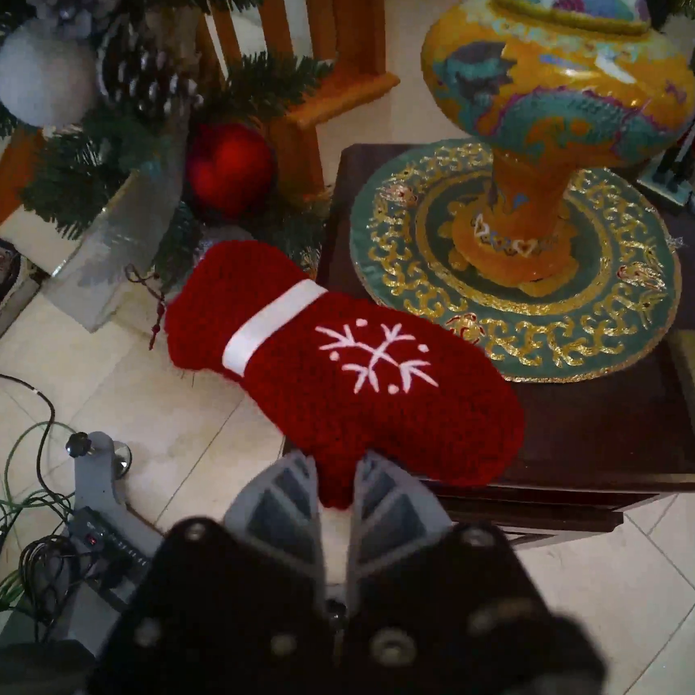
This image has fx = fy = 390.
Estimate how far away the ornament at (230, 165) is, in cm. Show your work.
Real size ≈ 7.1 cm
Edge pixels: (214, 210), (246, 126)
Size in the image = √((246 − 214)² + (210 − 126)²) = 90 px
Distance from the camera = focal length × real size / size in the image = 390 × 7.1 / 90 = 30.8 cm
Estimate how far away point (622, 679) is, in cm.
60.3
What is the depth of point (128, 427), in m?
1.00
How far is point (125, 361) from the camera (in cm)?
111.5
